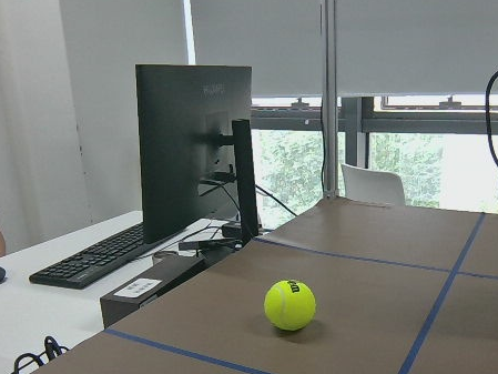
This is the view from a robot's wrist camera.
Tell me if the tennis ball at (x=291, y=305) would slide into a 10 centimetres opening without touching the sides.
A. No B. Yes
B
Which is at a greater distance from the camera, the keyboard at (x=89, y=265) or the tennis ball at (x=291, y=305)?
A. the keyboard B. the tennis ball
A
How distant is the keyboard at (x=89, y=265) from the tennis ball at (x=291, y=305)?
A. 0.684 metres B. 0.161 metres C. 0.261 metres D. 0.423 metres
A
